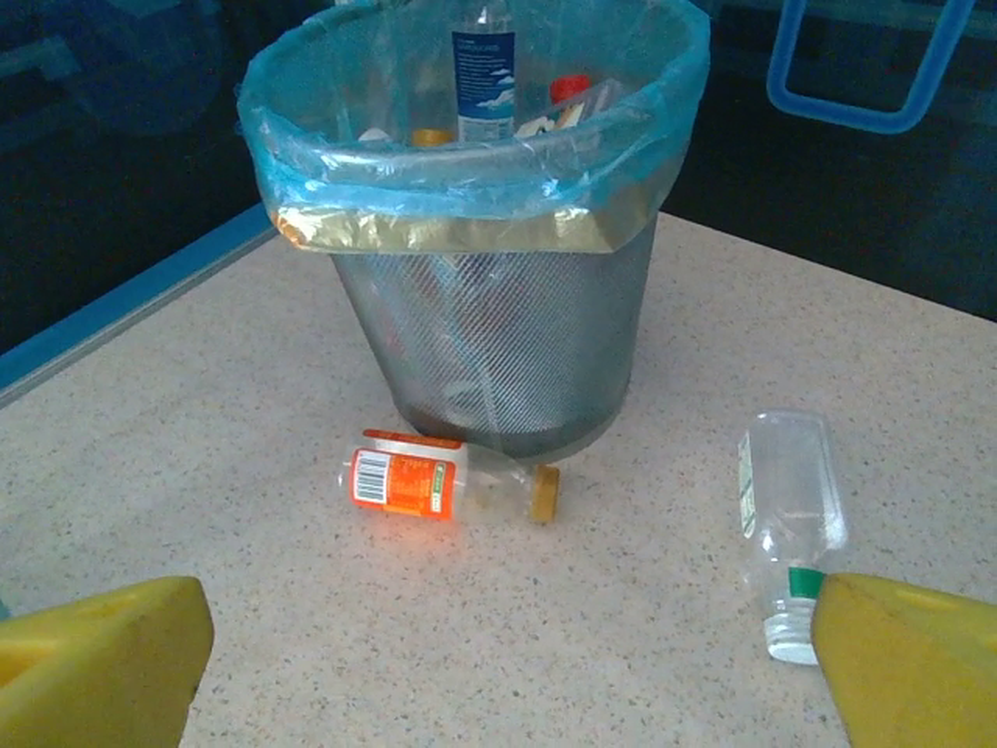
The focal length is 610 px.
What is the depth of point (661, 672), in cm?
38.0
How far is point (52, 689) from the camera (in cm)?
6.3
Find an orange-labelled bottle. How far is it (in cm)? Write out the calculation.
Position in the image: (408, 479)
Edges: (343, 465), (557, 496)
Size in pixels = √((557 - 343)² + (496 - 465)²) = 216 px
Real size ≈ 15.4 cm
Distance = focal length · real size / size in pixels = 610 · 15.4 / 216 = 43.5 cm
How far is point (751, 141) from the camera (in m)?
0.594
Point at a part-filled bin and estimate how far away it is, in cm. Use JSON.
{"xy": [499, 335], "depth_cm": 37.2}
